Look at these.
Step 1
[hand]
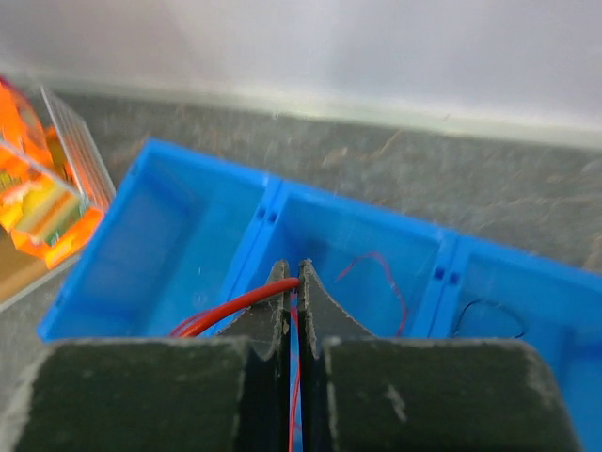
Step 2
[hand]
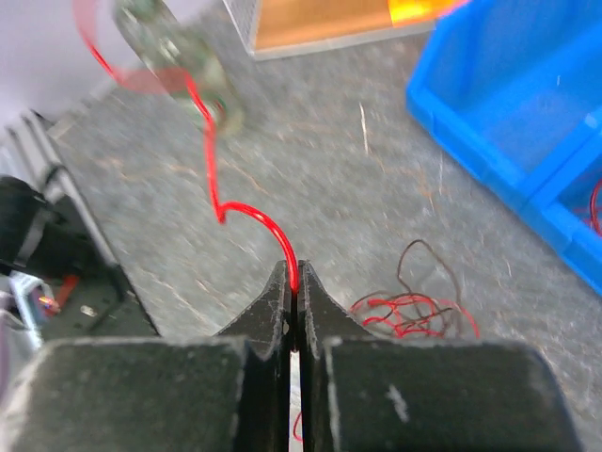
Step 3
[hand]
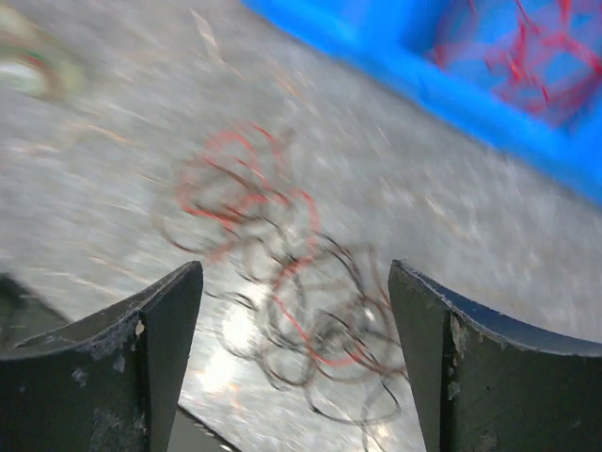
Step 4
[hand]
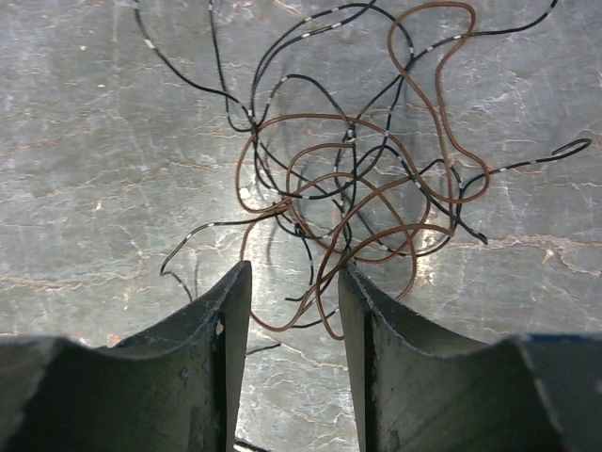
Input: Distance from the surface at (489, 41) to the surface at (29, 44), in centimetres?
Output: about 26.8 cm
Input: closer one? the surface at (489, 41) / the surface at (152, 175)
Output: the surface at (489, 41)
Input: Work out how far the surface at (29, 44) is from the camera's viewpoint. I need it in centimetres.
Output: about 23.0 cm
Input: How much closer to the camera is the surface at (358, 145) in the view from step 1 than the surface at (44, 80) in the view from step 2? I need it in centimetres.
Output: 12.6 cm
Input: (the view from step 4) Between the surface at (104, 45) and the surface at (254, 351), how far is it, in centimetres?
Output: about 20.3 cm
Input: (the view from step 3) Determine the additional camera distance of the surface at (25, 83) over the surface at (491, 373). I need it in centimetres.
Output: about 28.4 cm
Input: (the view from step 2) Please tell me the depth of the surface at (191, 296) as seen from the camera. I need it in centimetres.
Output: about 38.7 cm
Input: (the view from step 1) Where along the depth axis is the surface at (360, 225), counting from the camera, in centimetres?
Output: about 31.9 cm
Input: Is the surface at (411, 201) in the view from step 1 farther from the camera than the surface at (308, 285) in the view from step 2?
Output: yes
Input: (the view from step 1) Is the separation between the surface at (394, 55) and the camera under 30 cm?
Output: no
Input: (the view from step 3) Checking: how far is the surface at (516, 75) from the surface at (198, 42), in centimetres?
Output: about 29.5 cm
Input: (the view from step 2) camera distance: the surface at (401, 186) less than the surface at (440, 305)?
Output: no
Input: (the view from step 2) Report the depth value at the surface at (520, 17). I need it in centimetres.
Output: about 33.5 cm
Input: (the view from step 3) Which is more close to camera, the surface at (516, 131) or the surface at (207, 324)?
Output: the surface at (516, 131)
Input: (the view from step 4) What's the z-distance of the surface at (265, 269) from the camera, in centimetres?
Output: about 20.8 cm
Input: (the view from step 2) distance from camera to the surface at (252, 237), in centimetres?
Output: about 39.4 cm
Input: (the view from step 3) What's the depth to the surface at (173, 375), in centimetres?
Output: about 11.5 cm
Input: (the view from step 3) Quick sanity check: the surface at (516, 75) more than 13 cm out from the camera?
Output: yes
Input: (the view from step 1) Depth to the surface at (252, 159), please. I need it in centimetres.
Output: about 46.9 cm
